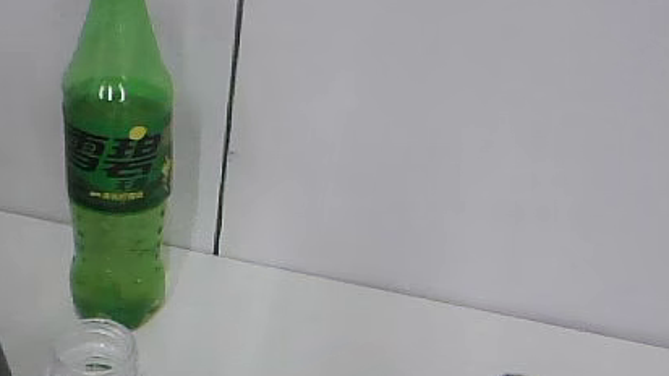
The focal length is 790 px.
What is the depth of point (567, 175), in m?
0.541
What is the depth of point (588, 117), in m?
0.516
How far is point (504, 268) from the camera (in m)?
0.591
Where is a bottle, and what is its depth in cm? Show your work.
Location: (119, 94)
Edges: (65, 130), (170, 130)
Size in the image = 170 − 65 = 105 px
True size ≈ 5.9 cm
Depth = focal length × true size ÷ size in the image = 790 × 5.9 ÷ 105 = 44.4 cm
